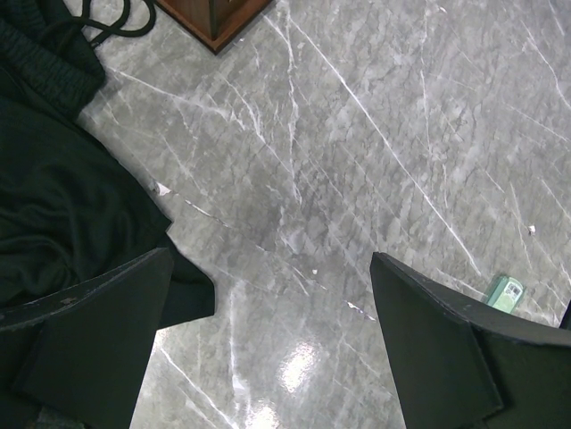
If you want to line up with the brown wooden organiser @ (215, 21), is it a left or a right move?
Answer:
Left
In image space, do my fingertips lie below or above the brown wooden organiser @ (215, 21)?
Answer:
Below
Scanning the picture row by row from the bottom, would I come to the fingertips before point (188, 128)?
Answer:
Yes
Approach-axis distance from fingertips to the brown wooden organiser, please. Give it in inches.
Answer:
Around 10 inches
